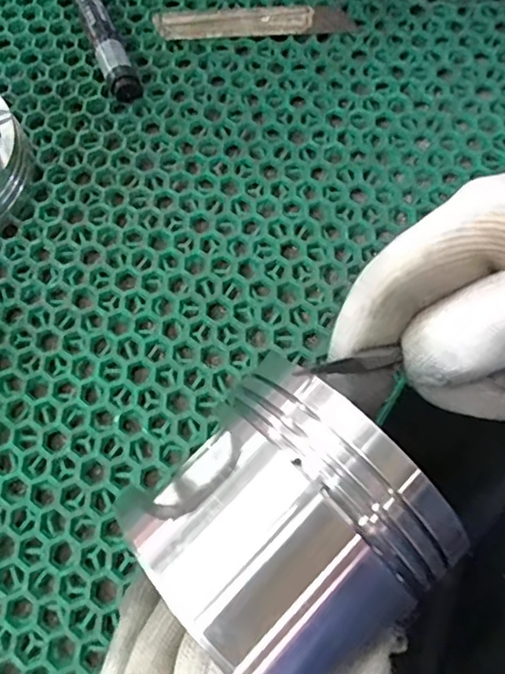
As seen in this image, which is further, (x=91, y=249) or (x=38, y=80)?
(x=38, y=80)

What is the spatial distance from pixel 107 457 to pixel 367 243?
0.144m

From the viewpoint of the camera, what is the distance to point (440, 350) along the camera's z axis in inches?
6.26

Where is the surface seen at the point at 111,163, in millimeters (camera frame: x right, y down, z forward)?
(-69, -85, 261)

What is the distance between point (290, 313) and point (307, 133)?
0.093m

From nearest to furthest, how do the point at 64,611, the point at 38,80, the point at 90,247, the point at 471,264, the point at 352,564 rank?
the point at 352,564
the point at 471,264
the point at 64,611
the point at 90,247
the point at 38,80

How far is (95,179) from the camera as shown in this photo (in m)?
0.258

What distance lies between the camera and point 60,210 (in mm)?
253

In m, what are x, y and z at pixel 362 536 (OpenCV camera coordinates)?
(0.026, 0.047, 0.135)

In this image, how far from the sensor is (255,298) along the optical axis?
0.240m

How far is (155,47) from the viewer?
0.919 ft

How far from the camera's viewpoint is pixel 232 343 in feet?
0.773

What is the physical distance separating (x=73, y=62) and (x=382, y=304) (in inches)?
8.81

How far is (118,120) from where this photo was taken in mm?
268

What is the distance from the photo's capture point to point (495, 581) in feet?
0.944

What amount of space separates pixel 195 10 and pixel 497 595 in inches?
13.37

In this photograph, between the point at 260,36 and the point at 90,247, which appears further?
the point at 260,36

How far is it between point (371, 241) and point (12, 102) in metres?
0.194

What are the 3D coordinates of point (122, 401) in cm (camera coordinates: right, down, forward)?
(-5.5, 2.7, 23.0)

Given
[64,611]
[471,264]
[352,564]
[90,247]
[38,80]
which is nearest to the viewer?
[352,564]

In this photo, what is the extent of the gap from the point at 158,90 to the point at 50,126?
5.8 cm

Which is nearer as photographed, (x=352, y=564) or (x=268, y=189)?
(x=352, y=564)

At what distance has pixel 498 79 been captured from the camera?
27.4 cm
